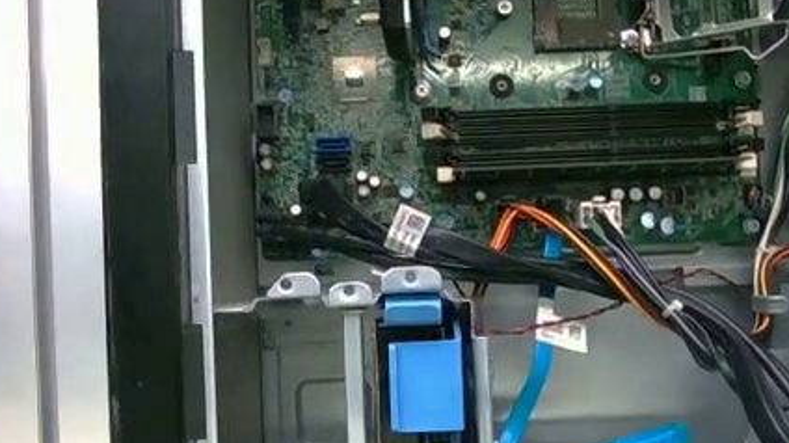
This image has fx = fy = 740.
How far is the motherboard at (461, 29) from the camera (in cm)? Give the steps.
Real size ≈ 23.8 cm
Opposite edges: (254, 29), (758, 29)
Size in the image = 758 - 254 = 504 px
Depth = focal length * real size / size in the image = 740 * 23.8 / 504 = 34.9 cm
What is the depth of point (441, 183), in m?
0.35
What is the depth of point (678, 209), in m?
0.36
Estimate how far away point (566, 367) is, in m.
0.37
